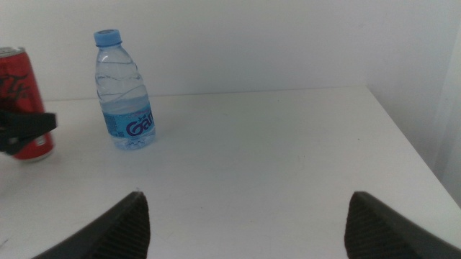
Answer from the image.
- Side of the can at (25, 101) with respect to the end effector: left or right?
- Left
- What's the forward offset of the can at (25, 101) from the fingertips along the tool axis?
- 31.1 cm
